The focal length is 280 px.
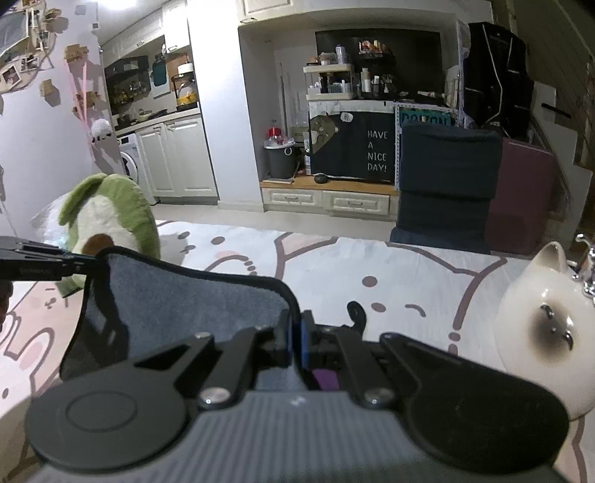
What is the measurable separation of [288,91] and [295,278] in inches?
84.58

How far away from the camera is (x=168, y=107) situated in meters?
2.376

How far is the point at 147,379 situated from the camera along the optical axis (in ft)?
0.189

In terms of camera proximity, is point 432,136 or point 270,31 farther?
point 270,31

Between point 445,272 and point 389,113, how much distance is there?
157.2 centimetres

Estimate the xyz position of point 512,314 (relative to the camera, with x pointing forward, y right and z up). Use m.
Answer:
(0.201, 0.207, -0.059)

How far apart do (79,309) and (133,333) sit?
0.770ft

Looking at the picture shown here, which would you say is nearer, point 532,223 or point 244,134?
point 532,223

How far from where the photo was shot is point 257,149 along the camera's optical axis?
1.993m

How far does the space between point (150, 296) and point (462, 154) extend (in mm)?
960

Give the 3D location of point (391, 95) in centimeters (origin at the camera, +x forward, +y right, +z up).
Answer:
(153.2, 62.3, 103.6)

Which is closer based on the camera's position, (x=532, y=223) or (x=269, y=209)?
(x=532, y=223)

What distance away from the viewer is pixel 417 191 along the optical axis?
90.5cm

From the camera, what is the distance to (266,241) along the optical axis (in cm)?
44.0

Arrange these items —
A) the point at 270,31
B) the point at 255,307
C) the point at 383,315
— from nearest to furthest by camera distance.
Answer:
the point at 255,307, the point at 383,315, the point at 270,31

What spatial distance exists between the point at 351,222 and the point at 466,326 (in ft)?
5.654

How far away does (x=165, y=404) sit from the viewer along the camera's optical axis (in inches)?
1.95

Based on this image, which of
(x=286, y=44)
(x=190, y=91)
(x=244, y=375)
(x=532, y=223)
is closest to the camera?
(x=244, y=375)

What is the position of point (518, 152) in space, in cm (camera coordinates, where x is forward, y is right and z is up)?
(108.0, 121.3, 55.0)

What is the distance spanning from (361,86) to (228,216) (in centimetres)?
144.3

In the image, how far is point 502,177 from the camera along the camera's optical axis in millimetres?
1191

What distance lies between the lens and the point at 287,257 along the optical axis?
0.401 metres

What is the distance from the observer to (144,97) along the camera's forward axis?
245.6 centimetres
